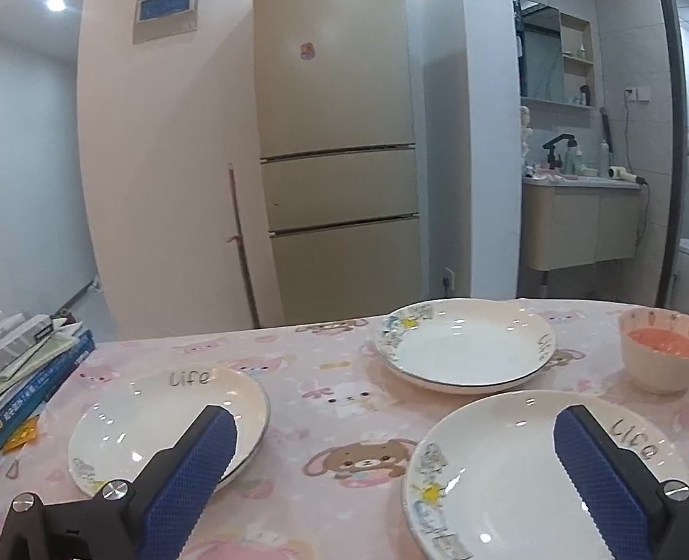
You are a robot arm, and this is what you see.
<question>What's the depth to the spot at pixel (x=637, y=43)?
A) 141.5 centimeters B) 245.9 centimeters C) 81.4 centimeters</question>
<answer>A</answer>
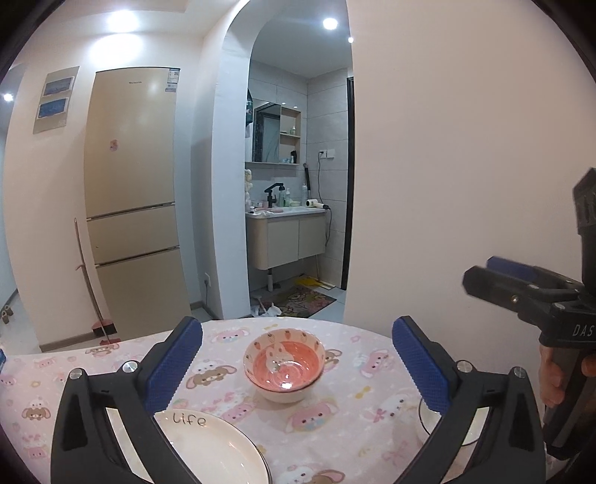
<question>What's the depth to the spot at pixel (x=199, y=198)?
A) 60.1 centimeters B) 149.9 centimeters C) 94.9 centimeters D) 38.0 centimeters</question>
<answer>B</answer>
